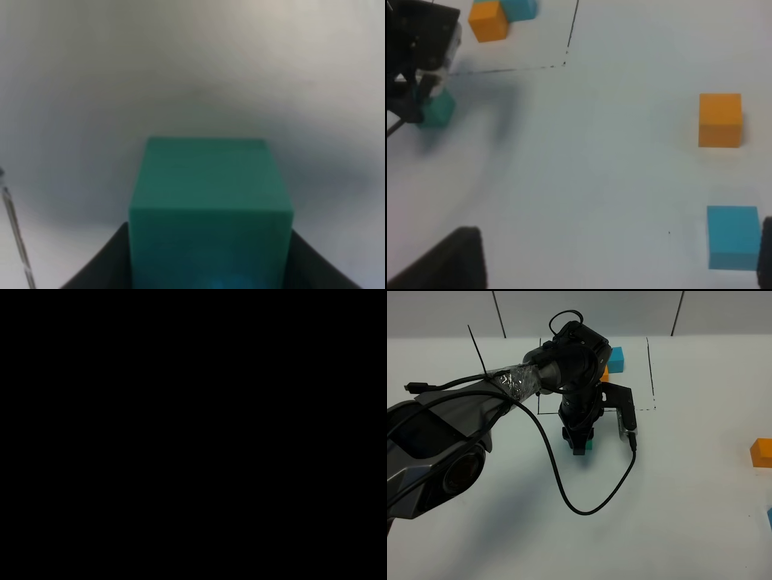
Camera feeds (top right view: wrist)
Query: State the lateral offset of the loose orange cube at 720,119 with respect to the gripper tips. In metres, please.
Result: right: 0.11 m
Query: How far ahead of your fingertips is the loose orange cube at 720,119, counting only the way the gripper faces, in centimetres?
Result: 25 cm
